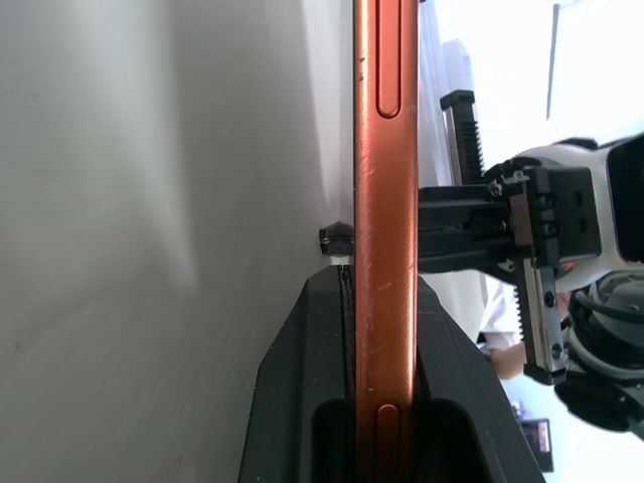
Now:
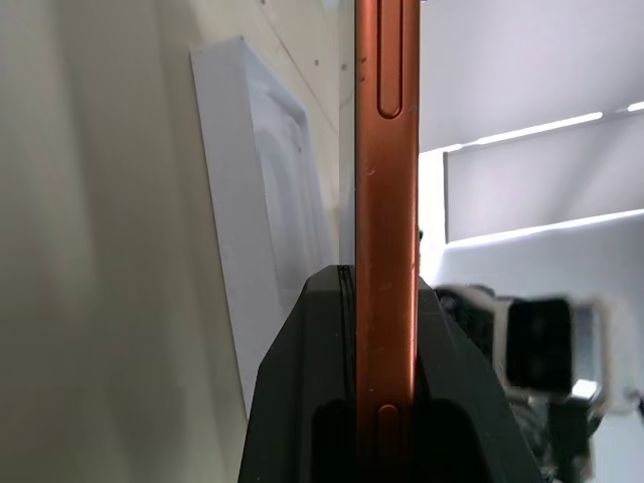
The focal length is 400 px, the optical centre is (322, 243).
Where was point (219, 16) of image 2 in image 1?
out of view
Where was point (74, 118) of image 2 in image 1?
out of view
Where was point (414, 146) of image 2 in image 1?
on the gripper
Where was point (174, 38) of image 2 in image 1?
out of view
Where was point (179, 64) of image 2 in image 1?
out of view
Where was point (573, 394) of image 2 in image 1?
out of view
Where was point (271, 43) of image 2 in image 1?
out of view
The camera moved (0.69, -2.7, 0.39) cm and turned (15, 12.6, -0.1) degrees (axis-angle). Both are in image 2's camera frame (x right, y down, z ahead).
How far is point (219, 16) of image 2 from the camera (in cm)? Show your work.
Same point in image 1: out of view, so can't triangulate
Estimated depth: about 19.2 cm
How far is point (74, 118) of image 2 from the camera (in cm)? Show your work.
Same point in image 1: out of view, so can't triangulate
Estimated depth: about 9.7 cm
